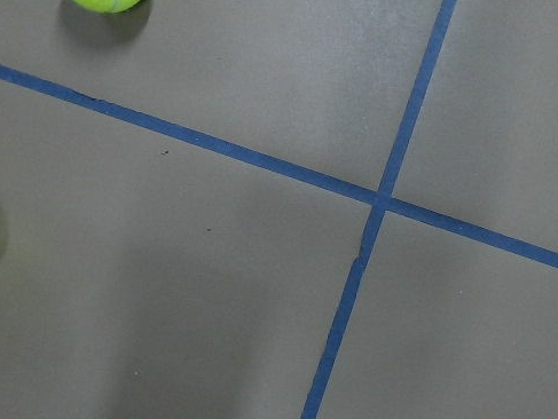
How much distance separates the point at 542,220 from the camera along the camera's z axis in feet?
1.229

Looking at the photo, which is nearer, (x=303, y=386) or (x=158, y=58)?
(x=303, y=386)

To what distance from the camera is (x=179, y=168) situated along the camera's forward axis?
386 mm

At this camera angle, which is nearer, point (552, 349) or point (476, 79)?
point (552, 349)

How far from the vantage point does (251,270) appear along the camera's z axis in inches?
14.77

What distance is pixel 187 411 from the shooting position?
0.363 m

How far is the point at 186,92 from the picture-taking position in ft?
1.290

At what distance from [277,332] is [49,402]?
0.167 metres

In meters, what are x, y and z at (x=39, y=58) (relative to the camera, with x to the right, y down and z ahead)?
(-0.179, -0.113, 0.400)

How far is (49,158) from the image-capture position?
1.279 ft

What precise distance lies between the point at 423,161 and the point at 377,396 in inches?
6.64

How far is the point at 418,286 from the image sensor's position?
0.371m

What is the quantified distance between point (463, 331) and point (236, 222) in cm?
17.6

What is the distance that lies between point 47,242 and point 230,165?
14.3 centimetres

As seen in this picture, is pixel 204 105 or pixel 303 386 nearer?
pixel 303 386

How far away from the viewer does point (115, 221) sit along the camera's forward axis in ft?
1.254

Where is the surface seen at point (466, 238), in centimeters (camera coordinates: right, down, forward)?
(13.3, 2.1, 37.4)

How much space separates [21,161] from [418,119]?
11.50 inches

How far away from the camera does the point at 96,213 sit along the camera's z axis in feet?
1.258

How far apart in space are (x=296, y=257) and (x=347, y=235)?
0.131 feet

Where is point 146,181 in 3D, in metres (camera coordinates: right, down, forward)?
(-0.096, -0.020, 0.386)
